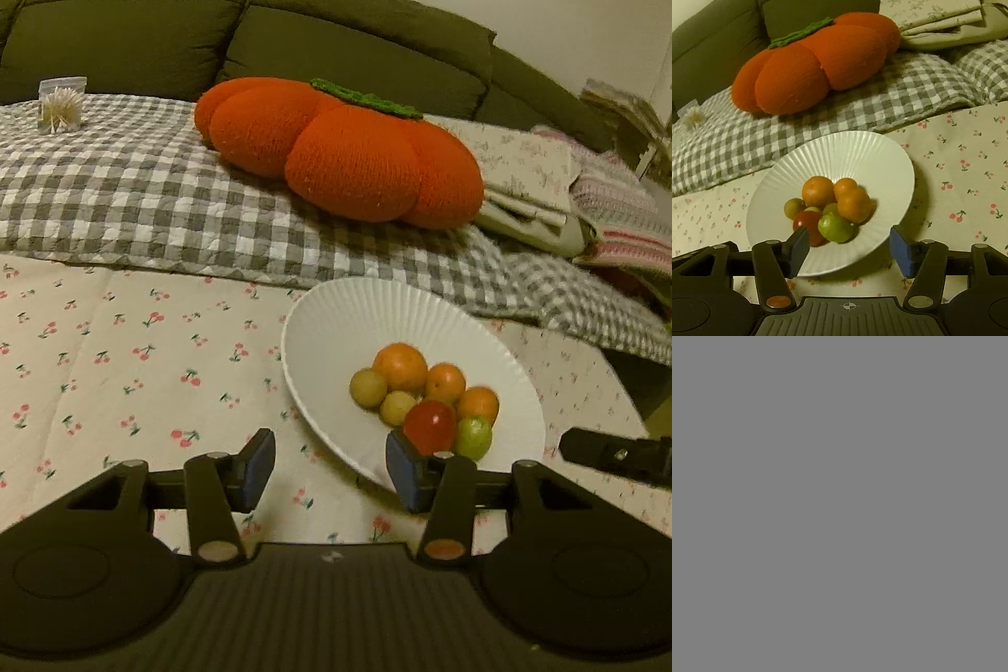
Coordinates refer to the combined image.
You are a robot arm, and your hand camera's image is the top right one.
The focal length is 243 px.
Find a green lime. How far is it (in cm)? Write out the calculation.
Location: (834, 228)
Edge pixels: (819, 220), (851, 237)
Size in pixels = sqrt((851 - 819)^2 + (237 - 220)^2) = 36 px
Real size: about 3.5 cm
Distance = focal length * real size / size in pixels = 243 * 3.5 / 36 = 23.6 cm
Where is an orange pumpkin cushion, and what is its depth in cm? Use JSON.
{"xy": [814, 62], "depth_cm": 34.8}
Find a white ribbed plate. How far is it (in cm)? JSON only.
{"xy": [882, 156], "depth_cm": 29.9}
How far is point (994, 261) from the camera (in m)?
0.074
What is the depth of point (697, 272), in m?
0.069
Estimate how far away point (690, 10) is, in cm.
80.6
